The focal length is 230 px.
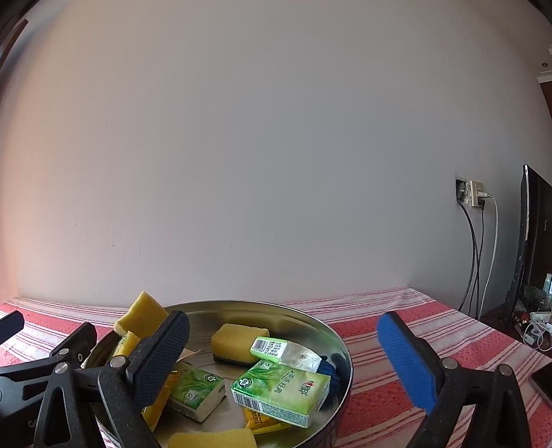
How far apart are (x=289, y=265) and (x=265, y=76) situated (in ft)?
1.326

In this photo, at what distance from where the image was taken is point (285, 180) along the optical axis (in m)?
0.450

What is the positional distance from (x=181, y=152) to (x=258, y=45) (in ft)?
0.985

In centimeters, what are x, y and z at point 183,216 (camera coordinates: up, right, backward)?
(1.7, -17.8, -42.3)

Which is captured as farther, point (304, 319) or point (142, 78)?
point (142, 78)

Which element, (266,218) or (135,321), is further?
(266,218)

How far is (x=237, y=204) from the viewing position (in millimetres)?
439

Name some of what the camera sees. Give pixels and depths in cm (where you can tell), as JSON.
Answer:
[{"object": "cluttered side table", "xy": [548, 318]}, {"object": "dark screen", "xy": [537, 242]}, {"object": "yellow packet", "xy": [261, 424], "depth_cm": 13.8}, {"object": "round metal tin", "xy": [336, 348], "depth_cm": 21.5}]

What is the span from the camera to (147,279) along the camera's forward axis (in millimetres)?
419

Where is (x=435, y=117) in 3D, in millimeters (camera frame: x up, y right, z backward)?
(323, 454, -508)

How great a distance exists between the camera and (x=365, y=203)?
48.4 cm

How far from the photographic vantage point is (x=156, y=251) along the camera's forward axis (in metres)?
0.419

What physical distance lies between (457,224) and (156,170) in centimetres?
79.6

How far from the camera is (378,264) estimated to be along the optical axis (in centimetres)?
50.1

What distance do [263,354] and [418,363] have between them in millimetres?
180

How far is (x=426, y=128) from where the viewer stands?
19.81 inches

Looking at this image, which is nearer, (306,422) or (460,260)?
(306,422)

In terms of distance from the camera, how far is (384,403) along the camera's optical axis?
0.552ft
